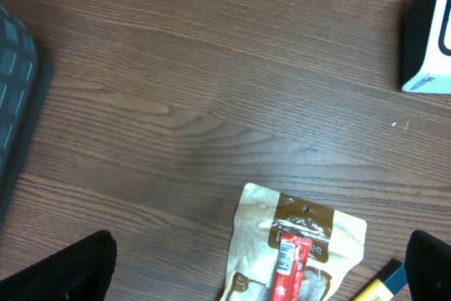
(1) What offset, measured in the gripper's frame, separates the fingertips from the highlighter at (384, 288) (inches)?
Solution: right by 5.8 in, then down by 8.2 in, then forward by 5.5 in
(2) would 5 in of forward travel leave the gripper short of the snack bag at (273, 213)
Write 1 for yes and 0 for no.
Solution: 1
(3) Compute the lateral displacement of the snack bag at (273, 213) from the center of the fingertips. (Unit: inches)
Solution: right by 0.7 in
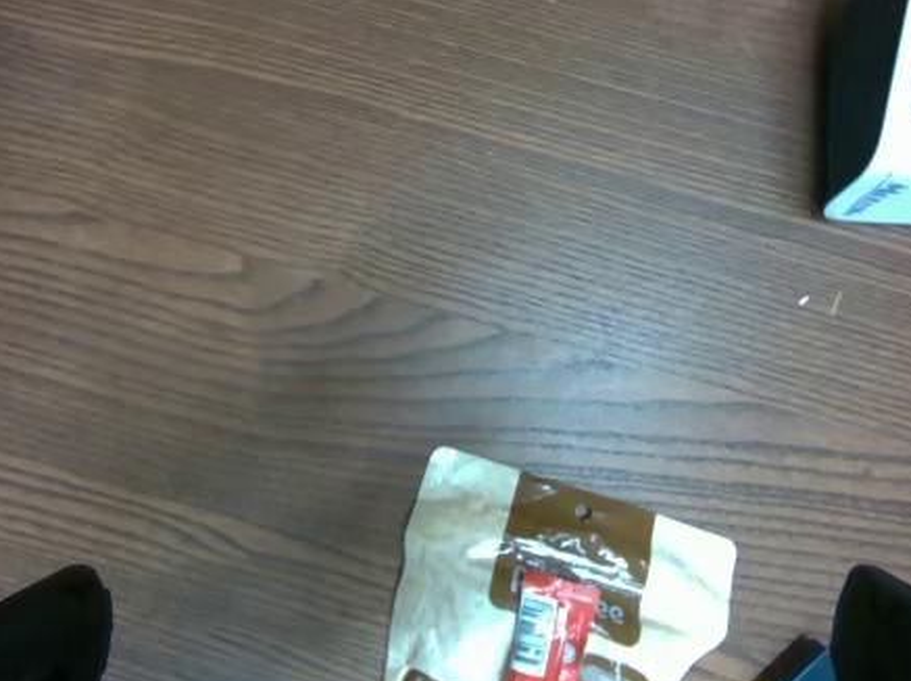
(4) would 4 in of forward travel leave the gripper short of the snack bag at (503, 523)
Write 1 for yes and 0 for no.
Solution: 1
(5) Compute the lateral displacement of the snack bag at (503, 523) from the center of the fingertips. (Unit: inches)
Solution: right by 0.7 in
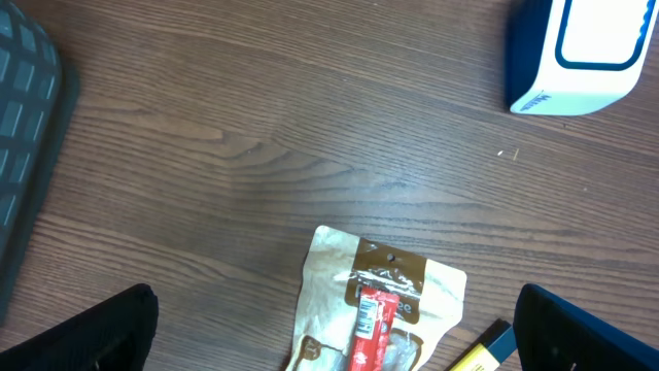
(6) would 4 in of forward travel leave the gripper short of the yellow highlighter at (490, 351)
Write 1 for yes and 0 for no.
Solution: 1
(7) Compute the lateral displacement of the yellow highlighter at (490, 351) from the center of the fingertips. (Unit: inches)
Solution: right by 5.9 in
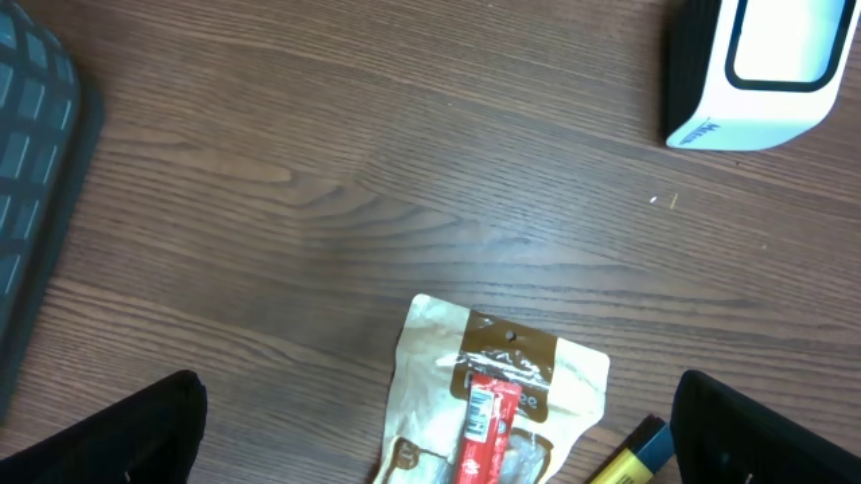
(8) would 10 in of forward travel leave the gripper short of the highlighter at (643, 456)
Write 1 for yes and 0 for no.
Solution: 0
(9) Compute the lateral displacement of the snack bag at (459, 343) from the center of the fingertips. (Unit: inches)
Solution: right by 0.7 in
